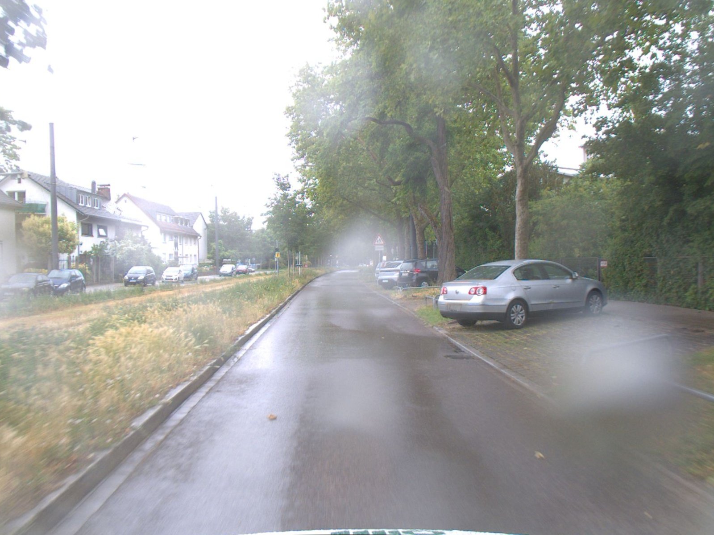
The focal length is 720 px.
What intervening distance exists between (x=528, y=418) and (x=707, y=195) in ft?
42.1

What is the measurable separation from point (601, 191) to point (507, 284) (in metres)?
17.3

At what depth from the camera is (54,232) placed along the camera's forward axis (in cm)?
5061

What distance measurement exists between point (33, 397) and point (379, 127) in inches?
1120

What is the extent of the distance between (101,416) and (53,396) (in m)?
0.56

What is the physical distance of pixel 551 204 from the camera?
102 feet

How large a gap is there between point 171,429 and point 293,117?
1688 inches

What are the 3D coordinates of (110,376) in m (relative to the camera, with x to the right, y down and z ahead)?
(-2.36, 1.00, 6.89)

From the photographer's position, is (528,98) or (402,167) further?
(402,167)

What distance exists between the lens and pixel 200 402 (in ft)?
26.1

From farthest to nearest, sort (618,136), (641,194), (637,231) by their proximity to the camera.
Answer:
(637,231)
(641,194)
(618,136)

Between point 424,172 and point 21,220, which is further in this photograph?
point 21,220

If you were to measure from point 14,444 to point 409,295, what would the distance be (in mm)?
25978

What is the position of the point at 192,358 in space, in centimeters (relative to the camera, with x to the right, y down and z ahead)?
(-220, 116, 959)

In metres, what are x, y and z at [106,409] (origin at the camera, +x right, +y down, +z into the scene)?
(-2.23, 1.20, 6.41)

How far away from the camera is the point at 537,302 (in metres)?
16.4

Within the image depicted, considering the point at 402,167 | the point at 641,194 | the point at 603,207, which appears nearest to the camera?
the point at 641,194

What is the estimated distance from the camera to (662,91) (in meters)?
20.6

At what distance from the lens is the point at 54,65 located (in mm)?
5615

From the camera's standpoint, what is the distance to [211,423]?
22.5 ft

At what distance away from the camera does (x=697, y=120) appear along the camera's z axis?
17206 millimetres

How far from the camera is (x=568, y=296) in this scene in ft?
55.8

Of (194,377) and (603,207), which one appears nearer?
(194,377)
